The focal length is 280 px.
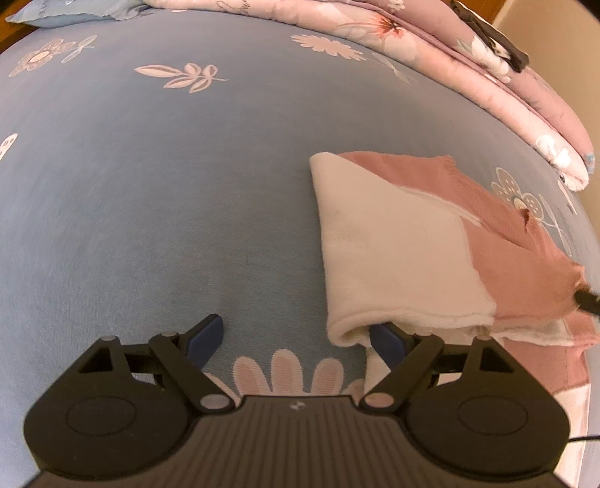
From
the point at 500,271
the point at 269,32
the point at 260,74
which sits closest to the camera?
the point at 500,271

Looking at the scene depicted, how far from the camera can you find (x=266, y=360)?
0.154 metres

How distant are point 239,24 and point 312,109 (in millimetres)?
333

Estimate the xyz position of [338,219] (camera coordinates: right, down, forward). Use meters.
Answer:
(0.027, -0.019, 0.174)

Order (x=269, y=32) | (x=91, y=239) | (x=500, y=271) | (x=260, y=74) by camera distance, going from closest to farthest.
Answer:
(x=91, y=239) → (x=500, y=271) → (x=260, y=74) → (x=269, y=32)

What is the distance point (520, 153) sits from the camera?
475 millimetres

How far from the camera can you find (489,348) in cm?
7.6

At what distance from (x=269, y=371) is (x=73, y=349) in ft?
0.413

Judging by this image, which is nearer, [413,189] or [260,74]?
[413,189]

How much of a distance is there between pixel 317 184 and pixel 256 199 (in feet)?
0.155

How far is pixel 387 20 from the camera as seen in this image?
1.400ft

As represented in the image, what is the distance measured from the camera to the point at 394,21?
42.5 cm

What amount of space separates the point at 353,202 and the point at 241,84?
8.61 inches

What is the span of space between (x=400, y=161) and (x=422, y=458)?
25.8 centimetres

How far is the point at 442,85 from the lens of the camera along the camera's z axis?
1.685 ft

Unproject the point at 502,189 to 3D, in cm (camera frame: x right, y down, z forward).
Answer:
(32.4, -9.3, 33.7)

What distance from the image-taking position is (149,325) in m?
0.145

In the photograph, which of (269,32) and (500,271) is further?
(269,32)

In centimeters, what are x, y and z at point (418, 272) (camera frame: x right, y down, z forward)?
(7.8, 1.5, 16.2)

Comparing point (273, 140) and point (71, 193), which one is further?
point (273, 140)

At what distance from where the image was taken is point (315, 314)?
0.574 ft

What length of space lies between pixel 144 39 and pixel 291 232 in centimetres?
44.3

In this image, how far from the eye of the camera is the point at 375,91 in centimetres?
36.1
